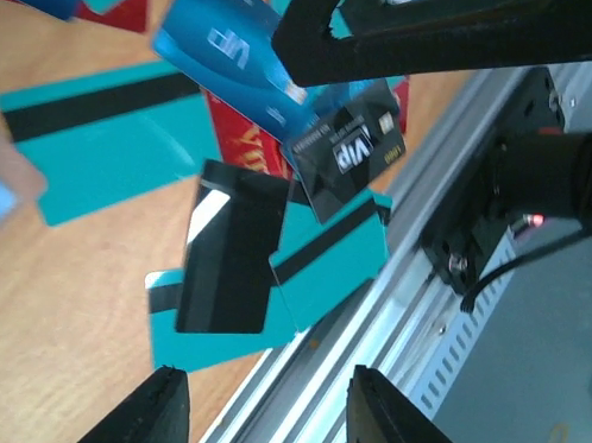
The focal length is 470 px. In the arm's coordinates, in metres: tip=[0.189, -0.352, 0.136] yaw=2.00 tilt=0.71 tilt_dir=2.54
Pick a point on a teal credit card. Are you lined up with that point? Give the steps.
Teal credit card: pixel (108, 137)
Going straight down, the gripper lands at: (91, 279)
Gap right in the picture ≈ 0.008 m
Gap up in the picture ≈ 0.061 m
Picture right, in the arm's axes = (cos(yaw), sin(yaw)) = (cos(2.00), sin(2.00)) = (-0.416, 0.909)
Picture up, in the arm's axes = (-sin(yaw), cos(yaw)) = (-0.909, -0.416)
Move = gap right × picture right + gap up × picture up = 0.008 × (-0.416, 0.909) + 0.061 × (-0.909, -0.416) = (-0.059, -0.018) m
Goal = tip + move = (0.189, -0.352) + (-0.059, -0.018) = (0.130, -0.370) m
Length of the move = √((-0.059)² + (-0.018)²) = 0.062 m
Lined up (within 0.02 m)? 0.062 ≥ 0.02, so no
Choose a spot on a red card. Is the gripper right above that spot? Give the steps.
Red card: pixel (249, 147)
Going straight down, the gripper lands at: (91, 279)
Gap right in the picture ≈ 0.079 m
Gap up in the picture ≈ 0.060 m
Picture right, in the arm's axes = (cos(yaw), sin(yaw)) = (cos(2.00), sin(2.00)) = (-0.416, 0.909)
Picture up, in the arm's axes = (-sin(yaw), cos(yaw)) = (-0.909, -0.416)
Move = gap right × picture right + gap up × picture up = 0.079 × (-0.416, 0.909) + 0.060 × (-0.909, -0.416) = (-0.087, 0.047) m
Goal = tip + move = (0.189, -0.352) + (-0.087, 0.047) = (0.102, -0.305) m
Length of the move = √((-0.087)² + 0.047²) = 0.099 m
Lined up (within 0.02 m)? 0.099 ≥ 0.02, so no
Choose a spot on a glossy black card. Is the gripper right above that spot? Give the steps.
Glossy black card: pixel (354, 143)
Going straight down, the gripper lands at: (91, 279)
Gap right in the picture ≈ 0.151 m
Gap up in the picture ≈ 0.065 m
Picture right, in the arm's axes = (cos(yaw), sin(yaw)) = (cos(2.00), sin(2.00)) = (-0.416, 0.909)
Picture up, in the arm's axes = (-sin(yaw), cos(yaw)) = (-0.909, -0.416)
Move = gap right × picture right + gap up × picture up = 0.151 × (-0.416, 0.909) + 0.065 × (-0.909, -0.416) = (-0.122, 0.110) m
Goal = tip + move = (0.189, -0.352) + (-0.122, 0.110) = (0.067, -0.242) m
Length of the move = √((-0.122)² + 0.110²) = 0.164 m
Lined up (within 0.02 m)? 0.164 ≥ 0.02, so no
